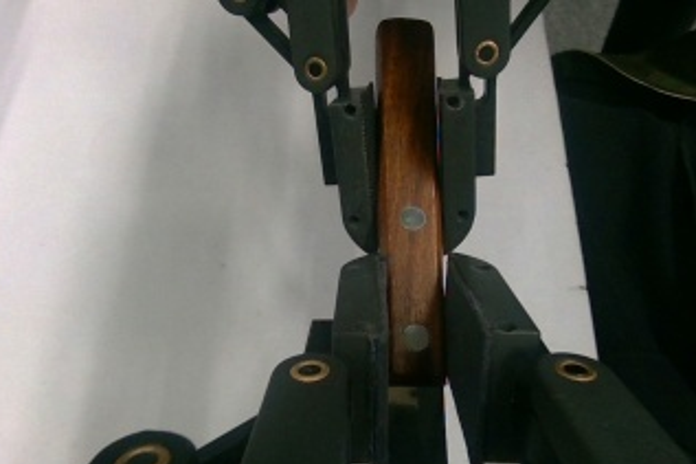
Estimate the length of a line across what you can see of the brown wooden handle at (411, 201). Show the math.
Real span: about 1.4 cm
Edge pixels: (377, 203), (439, 201)
Span in pixels = sqrt((439 - 377)^2 + (203 - 201)^2) = 62 px
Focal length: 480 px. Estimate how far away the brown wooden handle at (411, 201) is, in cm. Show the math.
Depth = focal length * real span / span in pixels = 480 * 1.4 / 62 = 10.8 cm
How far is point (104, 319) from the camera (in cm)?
16.0
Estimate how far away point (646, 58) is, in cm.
32.2
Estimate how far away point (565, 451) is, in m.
0.057
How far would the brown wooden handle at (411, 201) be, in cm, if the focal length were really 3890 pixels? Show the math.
Depth = focal length * real span / span in pixels = 3890 * 1.4 / 62 = 87.8 cm
